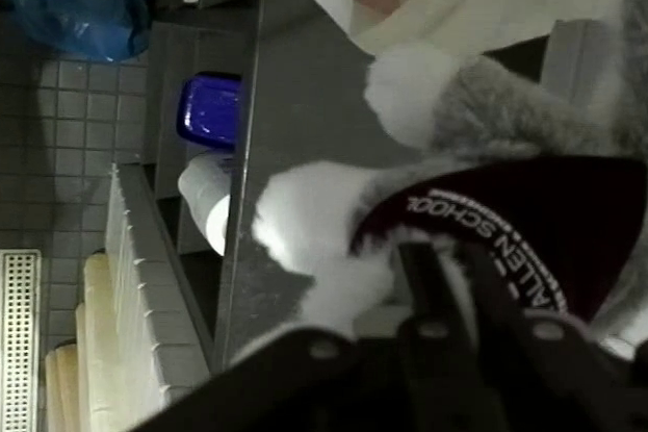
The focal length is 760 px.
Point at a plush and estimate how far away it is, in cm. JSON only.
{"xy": [533, 180], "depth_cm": 17.4}
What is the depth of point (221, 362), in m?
0.547
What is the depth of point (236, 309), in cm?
52.3
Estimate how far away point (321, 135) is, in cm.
50.6
